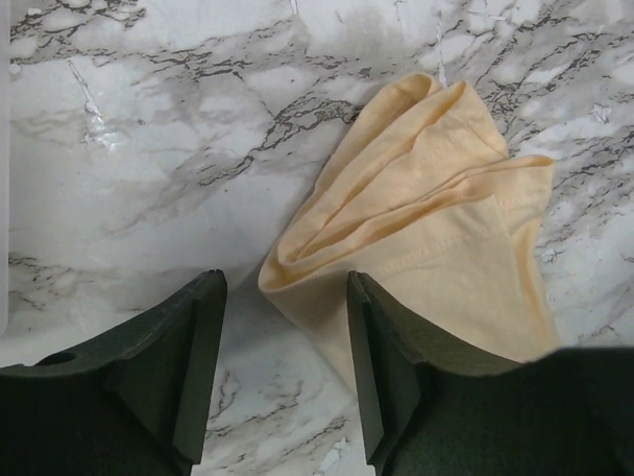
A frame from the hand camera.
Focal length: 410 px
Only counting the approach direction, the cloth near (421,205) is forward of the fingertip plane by 28 millimeters.
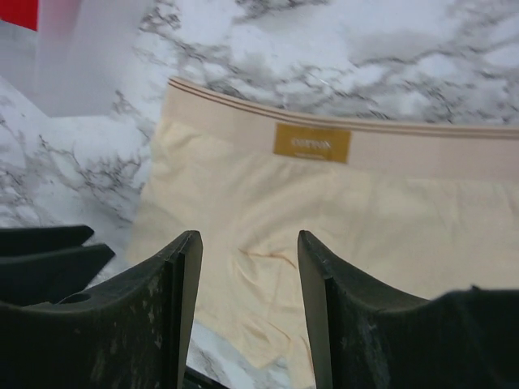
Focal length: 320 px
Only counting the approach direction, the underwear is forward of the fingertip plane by 61 millimeters.
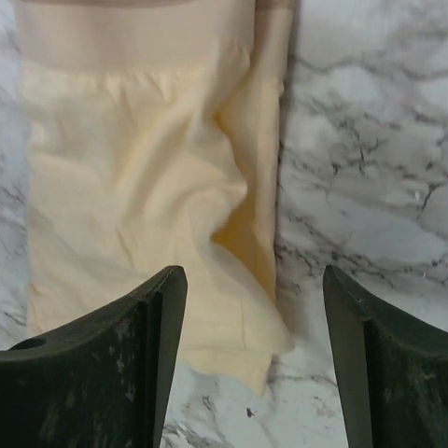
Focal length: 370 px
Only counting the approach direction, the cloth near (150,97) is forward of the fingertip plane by 87 millimeters.
